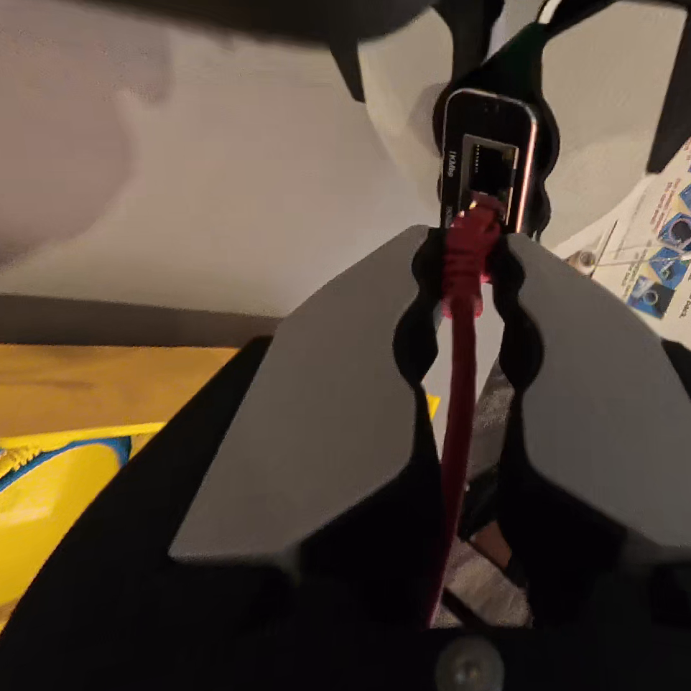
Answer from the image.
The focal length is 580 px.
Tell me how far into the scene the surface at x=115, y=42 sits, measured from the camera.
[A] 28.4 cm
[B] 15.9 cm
A
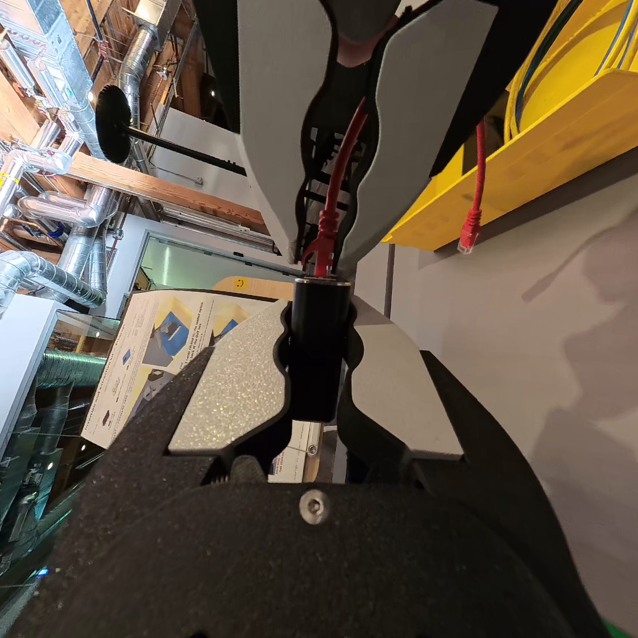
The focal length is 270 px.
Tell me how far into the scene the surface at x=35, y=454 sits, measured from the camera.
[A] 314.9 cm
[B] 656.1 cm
A
